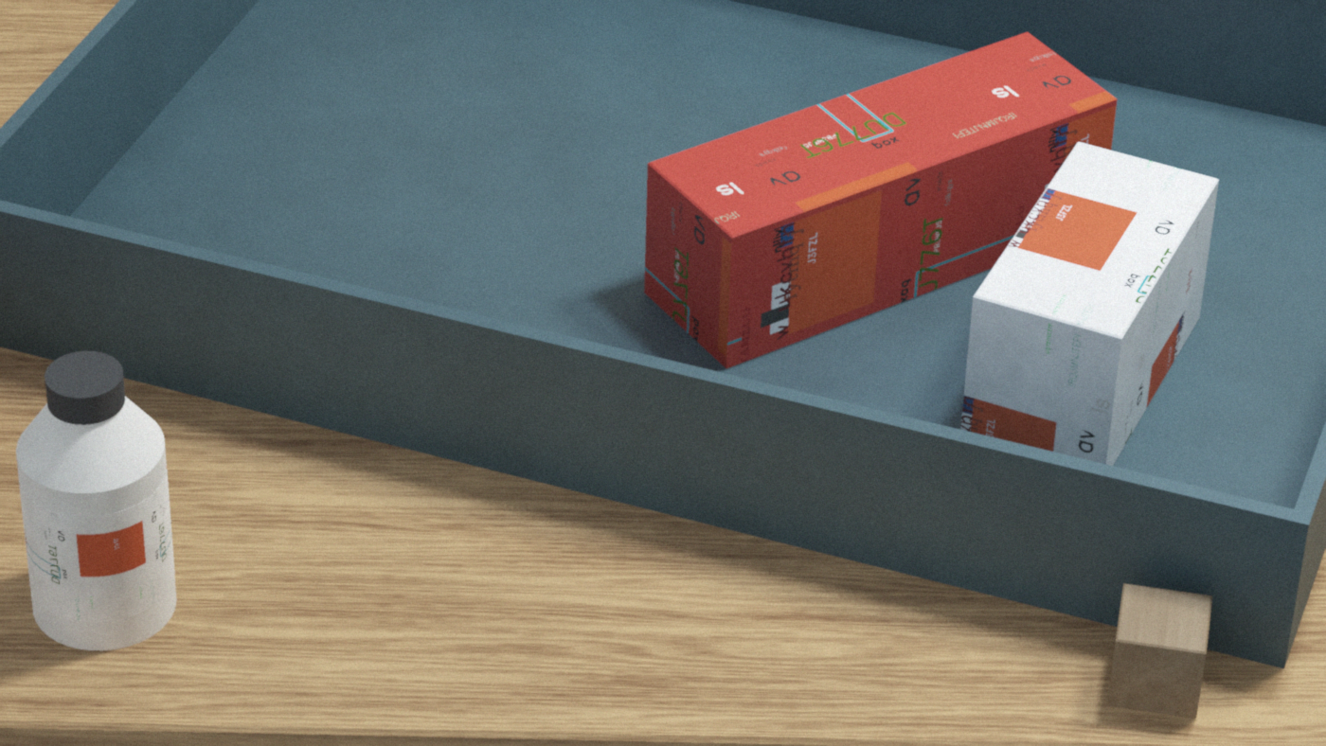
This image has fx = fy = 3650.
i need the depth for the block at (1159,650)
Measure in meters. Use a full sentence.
The distance between the lens and the block at (1159,650) is 1.42 metres.

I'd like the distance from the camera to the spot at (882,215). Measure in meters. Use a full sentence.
Along the camera's viewing axis, the spot at (882,215) is 1.61 metres out.

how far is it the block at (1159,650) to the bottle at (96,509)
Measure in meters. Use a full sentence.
From the block at (1159,650) to the bottle at (96,509) it is 0.42 metres.

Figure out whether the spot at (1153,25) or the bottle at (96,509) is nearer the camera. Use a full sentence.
Between the bottle at (96,509) and the spot at (1153,25), the one more in the foreground is the bottle at (96,509).

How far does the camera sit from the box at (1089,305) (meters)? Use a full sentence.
The box at (1089,305) appears at a camera distance of 1.52 metres.

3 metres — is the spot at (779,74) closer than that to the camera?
Yes.

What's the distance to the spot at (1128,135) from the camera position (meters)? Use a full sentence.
Along the camera's viewing axis, the spot at (1128,135) is 1.76 metres out.

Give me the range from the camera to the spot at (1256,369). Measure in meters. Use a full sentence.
Judging by eye, the spot at (1256,369) is 1.61 metres from the camera.

